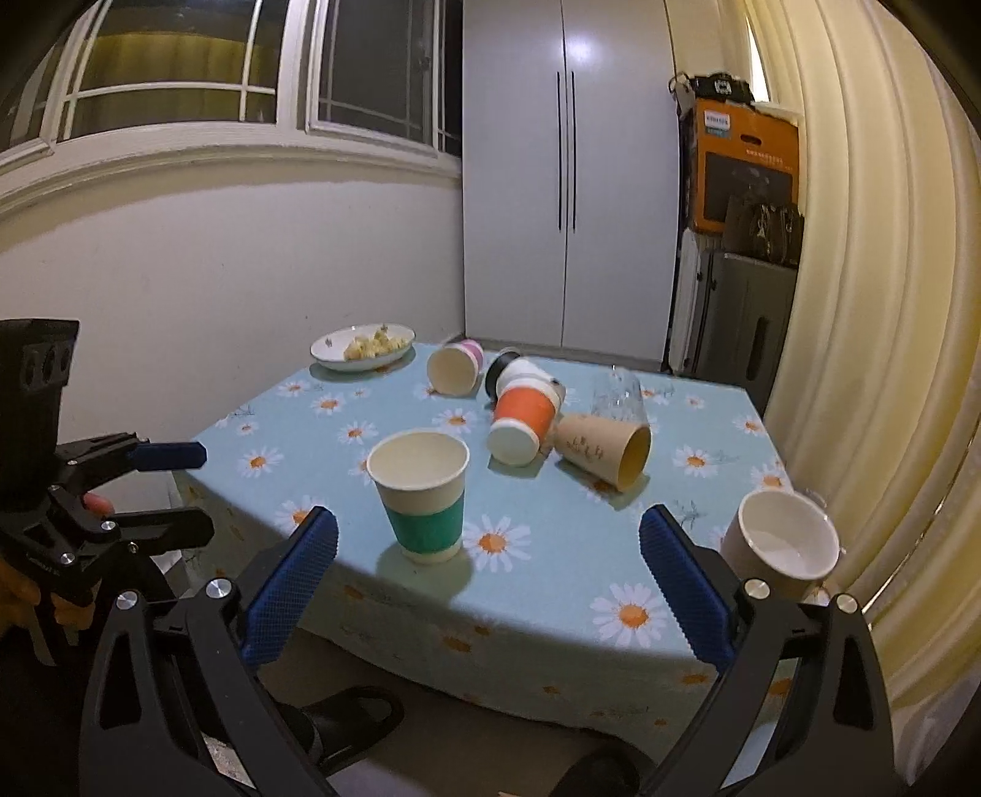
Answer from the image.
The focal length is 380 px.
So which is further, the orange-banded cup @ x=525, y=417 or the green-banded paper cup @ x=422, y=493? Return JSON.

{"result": "orange-banded cup"}

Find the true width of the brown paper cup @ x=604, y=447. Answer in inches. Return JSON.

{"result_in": 2.4}

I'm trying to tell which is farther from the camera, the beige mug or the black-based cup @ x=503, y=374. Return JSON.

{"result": "black-based cup"}

